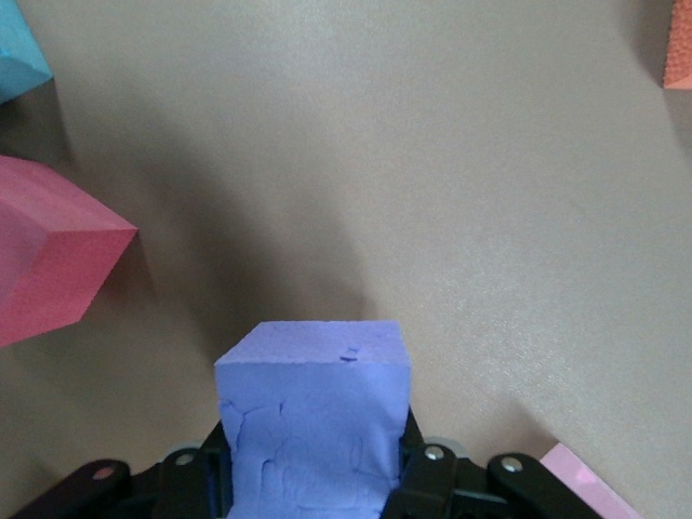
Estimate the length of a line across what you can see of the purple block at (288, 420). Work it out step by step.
Physical span ≈ 5.3 cm
Opposite edges: (222, 420), (404, 420)
Span in the image = 404 - 222 = 182 px
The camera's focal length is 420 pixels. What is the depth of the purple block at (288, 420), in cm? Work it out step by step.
Depth = focal length * physical span / span in the image = 420 * 5.3 / 182 = 12.2 cm
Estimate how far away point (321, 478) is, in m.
0.121
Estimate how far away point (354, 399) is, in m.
0.119
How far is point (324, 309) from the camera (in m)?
0.210
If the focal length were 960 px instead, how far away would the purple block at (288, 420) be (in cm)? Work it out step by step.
Depth = focal length * physical span / span in the image = 960 * 5.3 / 182 = 28.0 cm
